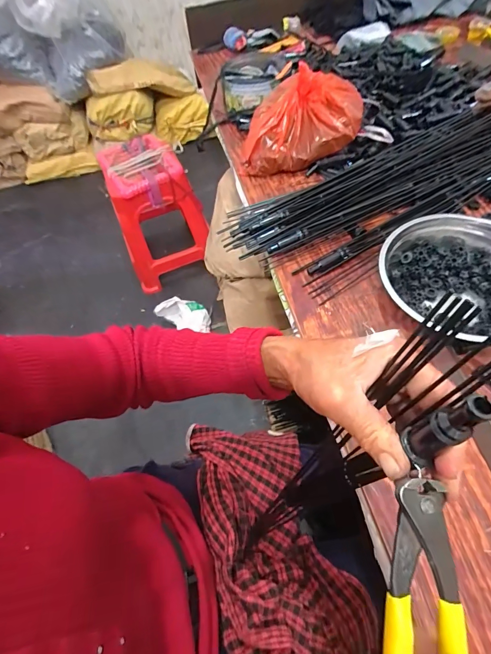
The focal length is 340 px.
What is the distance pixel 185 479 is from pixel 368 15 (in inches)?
60.44

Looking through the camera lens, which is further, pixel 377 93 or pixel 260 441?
pixel 377 93

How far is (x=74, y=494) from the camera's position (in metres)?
0.251

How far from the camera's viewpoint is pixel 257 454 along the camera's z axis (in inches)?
22.37

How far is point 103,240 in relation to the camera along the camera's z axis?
73.38 inches

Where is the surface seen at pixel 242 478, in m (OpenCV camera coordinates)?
(-0.004, 0.241, 0.536)

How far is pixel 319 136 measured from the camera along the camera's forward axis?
2.252 ft

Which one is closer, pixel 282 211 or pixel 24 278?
pixel 282 211

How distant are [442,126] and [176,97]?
1.969 metres

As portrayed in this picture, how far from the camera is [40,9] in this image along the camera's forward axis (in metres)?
1.707

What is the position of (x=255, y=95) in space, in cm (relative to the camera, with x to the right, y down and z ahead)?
(2.6, -58.8, 85.2)

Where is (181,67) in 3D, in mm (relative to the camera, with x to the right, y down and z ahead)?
(-424, -1717, 2222)

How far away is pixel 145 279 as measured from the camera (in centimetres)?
156.5

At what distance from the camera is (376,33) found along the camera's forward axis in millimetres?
1016

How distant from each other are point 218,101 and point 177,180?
0.421 metres

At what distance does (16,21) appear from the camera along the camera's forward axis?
164.7cm

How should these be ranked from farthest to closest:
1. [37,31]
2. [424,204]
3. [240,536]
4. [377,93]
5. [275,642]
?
[37,31], [377,93], [424,204], [240,536], [275,642]

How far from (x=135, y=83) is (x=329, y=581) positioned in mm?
2538

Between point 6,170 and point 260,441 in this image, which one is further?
point 6,170

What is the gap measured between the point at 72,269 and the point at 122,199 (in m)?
0.818

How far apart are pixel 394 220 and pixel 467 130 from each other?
260 millimetres

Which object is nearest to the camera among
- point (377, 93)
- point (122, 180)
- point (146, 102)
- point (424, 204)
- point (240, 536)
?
point (240, 536)

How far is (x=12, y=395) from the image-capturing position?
9.56 inches
